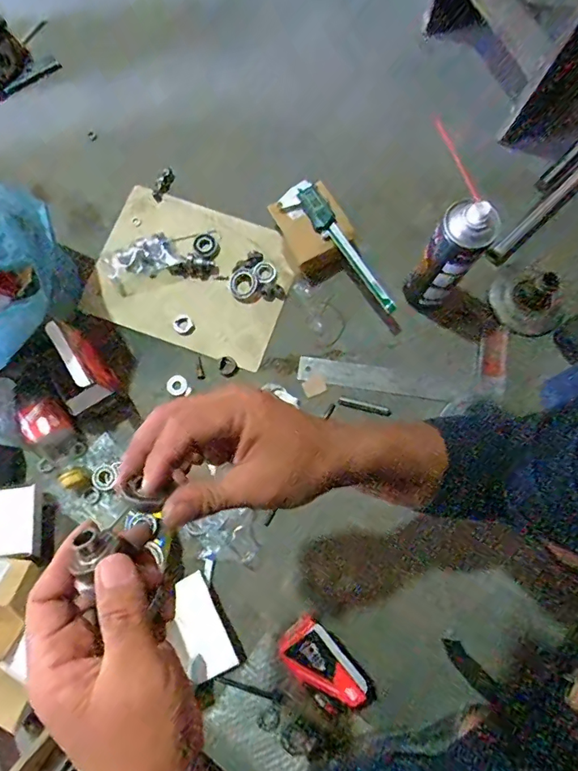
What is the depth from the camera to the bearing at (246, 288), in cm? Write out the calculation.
Edges: (244, 268), (244, 303)
True size across the view ≈ 5.3 cm
Apparent size = 303 - 268 = 35 px
Focal length ≈ 450 px
Distance from the camera = focal length × true size / apparent size = 450 × 5.3 / 35 = 68.1 cm
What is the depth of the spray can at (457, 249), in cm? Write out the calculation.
Edges: (490, 203), (407, 302)
True size across the view ≈ 16.3 cm
Apparent size = √((490 - 407)² + (302 - 203)²) = 129 px
Distance from the camera = focal length × true size / apparent size = 450 × 16.3 / 129 = 56.9 cm
